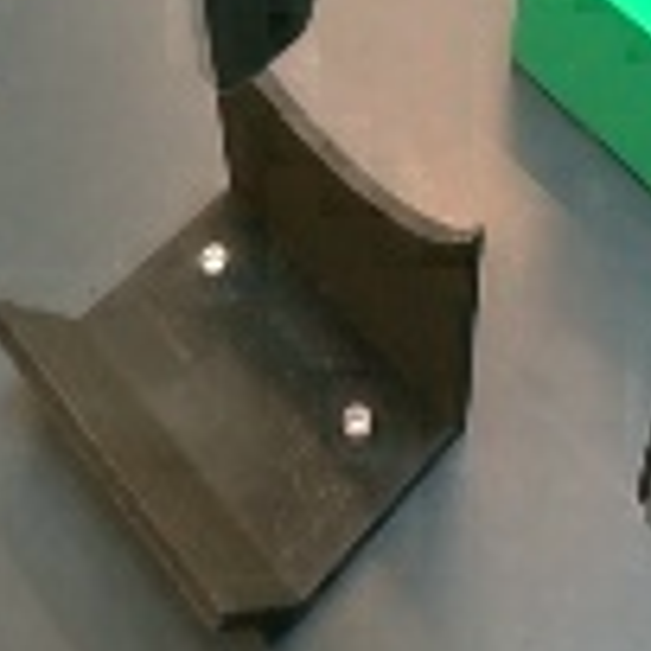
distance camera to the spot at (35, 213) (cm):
40
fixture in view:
YES
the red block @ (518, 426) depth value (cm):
red block not found
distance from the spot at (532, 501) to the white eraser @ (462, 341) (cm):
not in the image
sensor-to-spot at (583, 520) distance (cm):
32
